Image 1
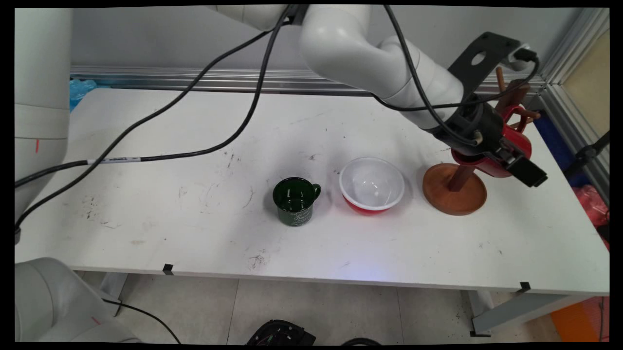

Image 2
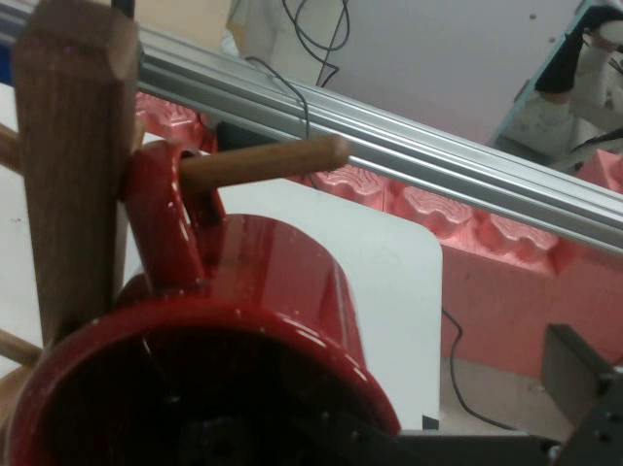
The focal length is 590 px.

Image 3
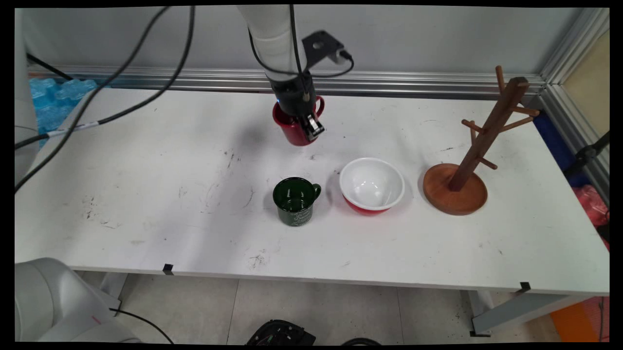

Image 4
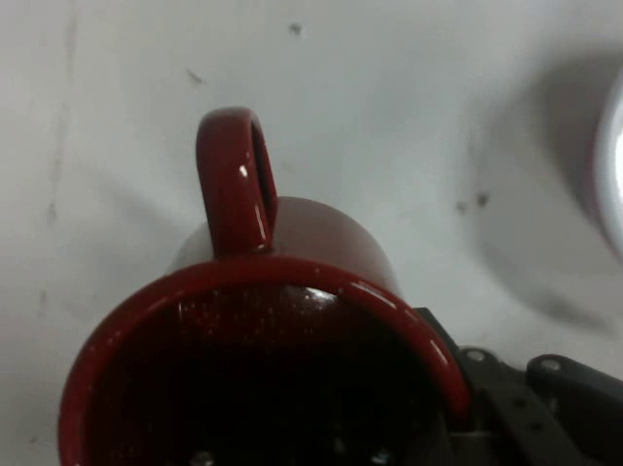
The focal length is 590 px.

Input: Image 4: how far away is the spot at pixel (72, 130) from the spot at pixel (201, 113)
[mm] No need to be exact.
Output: ~64 mm.
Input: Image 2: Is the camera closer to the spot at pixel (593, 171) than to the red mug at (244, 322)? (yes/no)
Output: No.
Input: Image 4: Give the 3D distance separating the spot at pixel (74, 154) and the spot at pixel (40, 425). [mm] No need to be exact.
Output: ~137 mm.
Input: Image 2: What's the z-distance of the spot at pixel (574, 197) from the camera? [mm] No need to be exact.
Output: ~775 mm.
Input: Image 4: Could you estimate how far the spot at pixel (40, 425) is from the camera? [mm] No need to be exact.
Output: ~297 mm.
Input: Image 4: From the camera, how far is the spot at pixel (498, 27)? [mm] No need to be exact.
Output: ~295 mm.
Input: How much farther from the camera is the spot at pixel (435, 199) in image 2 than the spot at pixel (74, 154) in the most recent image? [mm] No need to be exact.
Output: 626 mm.
